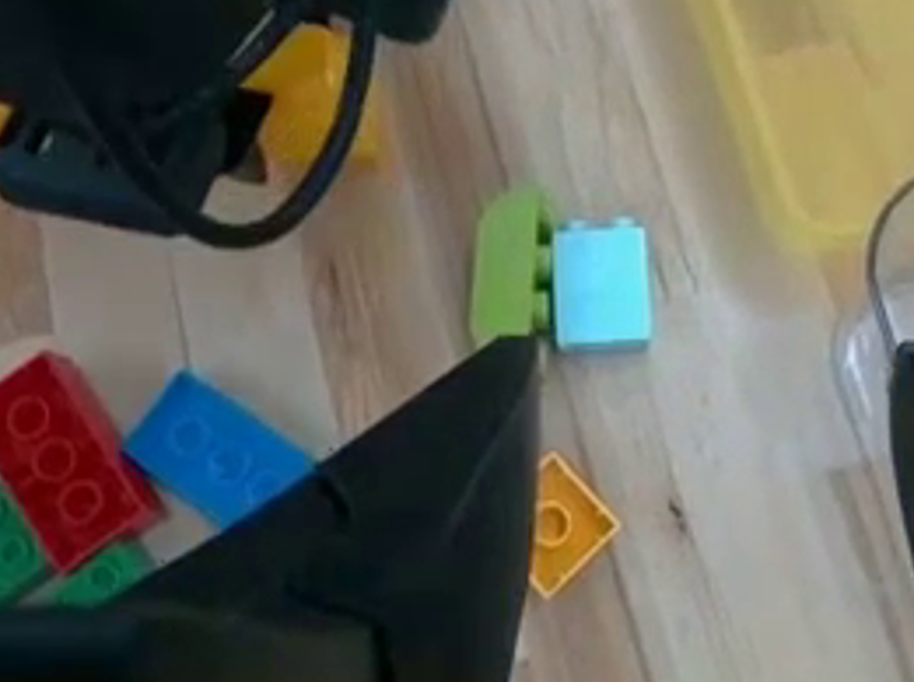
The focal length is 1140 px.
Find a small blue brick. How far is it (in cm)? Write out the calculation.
Location: (204, 445)
Opposite edges: (185, 499), (248, 415)
Apparent span = √((248 − 185)² + (499 − 415)²) = 105 px
Actual span ≈ 3.2 cm
Distance from the camera = focal length × actual span ÷ apparent span = 1140 × 3.2 ÷ 105 = 34.7 cm
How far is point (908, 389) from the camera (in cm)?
10.1
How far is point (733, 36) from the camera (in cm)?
36.1
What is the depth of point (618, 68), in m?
0.423
